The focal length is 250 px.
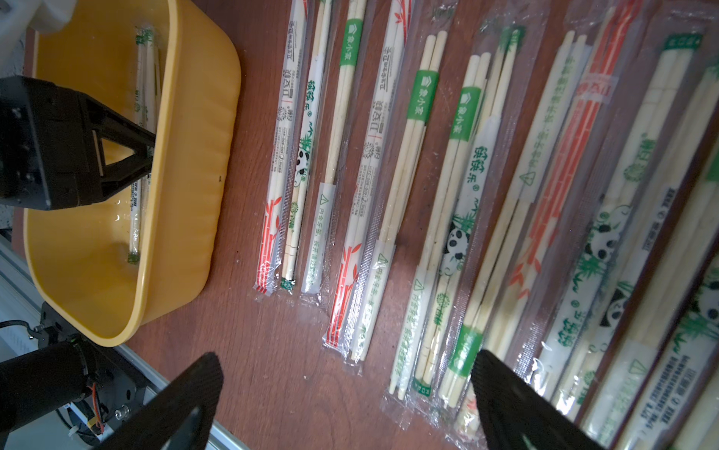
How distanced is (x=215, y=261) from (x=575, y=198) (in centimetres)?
25.1

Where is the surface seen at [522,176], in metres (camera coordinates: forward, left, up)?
(0.136, -0.085, 0.024)

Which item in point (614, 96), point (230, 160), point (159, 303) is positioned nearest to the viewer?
point (614, 96)

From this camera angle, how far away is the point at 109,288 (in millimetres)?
225

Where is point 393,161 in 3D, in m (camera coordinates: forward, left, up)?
(0.161, -0.021, 0.037)

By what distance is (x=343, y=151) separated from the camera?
0.172 meters

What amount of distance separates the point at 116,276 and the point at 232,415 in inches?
6.59

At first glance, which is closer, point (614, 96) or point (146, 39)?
point (614, 96)

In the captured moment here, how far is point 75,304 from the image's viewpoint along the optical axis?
0.196m

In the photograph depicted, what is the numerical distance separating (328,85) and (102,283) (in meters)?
0.262

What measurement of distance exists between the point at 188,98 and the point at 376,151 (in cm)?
12.3

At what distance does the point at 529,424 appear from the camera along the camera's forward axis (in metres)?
0.074

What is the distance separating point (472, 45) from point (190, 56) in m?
0.166

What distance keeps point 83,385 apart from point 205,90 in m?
0.330

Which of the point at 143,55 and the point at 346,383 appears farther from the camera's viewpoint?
the point at 143,55

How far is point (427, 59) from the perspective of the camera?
0.492ft

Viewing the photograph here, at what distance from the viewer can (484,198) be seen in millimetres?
143

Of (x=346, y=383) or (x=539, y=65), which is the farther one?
(x=346, y=383)

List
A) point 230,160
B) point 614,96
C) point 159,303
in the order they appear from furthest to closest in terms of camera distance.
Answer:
1. point 230,160
2. point 159,303
3. point 614,96

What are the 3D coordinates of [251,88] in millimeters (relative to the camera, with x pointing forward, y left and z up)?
(194, 84, 98)

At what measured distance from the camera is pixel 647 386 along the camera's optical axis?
0.124m

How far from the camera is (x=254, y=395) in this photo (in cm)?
21.0

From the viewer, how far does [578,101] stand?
0.417ft
